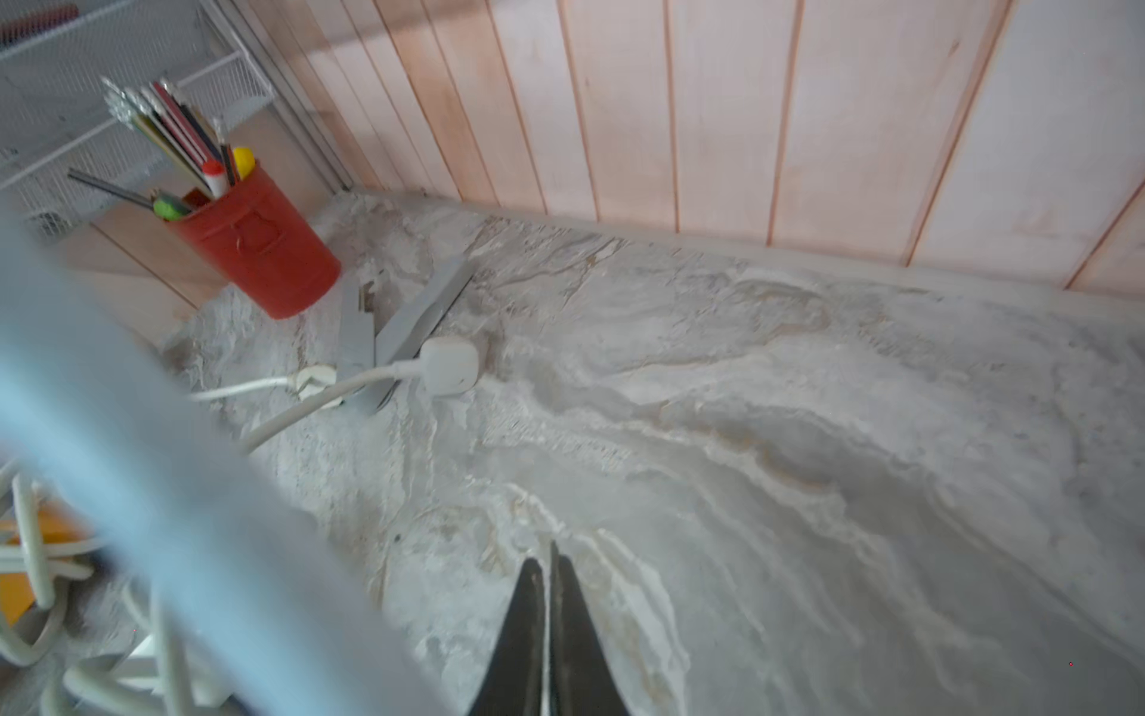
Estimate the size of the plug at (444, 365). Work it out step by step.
Real size: about 3.8 cm
Edges: (419, 367), (479, 363)
Size in the image = sqrt((479 - 419)^2 + (367 - 363)^2) = 60 px
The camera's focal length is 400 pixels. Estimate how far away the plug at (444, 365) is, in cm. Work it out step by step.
Depth = focal length * real size / size in the image = 400 * 3.8 / 60 = 25.3 cm
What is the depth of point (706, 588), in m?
0.161
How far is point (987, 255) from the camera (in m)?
0.215
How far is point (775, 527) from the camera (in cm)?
16.6
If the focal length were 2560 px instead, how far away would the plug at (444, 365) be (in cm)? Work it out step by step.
Depth = focal length * real size / size in the image = 2560 * 3.8 / 60 = 162.1 cm
